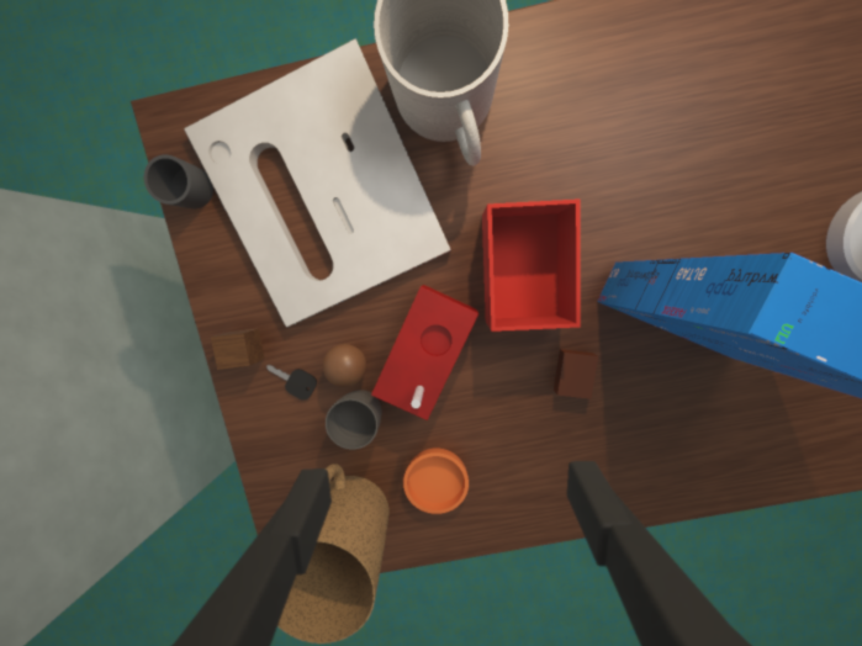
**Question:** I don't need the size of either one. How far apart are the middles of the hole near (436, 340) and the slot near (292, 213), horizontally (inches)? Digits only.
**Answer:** 6.8

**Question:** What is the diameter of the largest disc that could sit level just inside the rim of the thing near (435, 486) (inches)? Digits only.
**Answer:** 2.3

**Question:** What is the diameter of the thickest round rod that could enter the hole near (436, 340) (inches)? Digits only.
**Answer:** 1.1

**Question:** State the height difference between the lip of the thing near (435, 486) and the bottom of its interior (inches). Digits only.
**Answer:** 0.5

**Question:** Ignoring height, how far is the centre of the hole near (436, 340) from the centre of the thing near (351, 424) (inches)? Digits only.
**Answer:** 4.3

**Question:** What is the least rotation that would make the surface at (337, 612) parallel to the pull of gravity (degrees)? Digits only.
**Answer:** 2

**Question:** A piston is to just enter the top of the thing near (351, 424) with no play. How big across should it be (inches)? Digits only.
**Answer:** 1.8

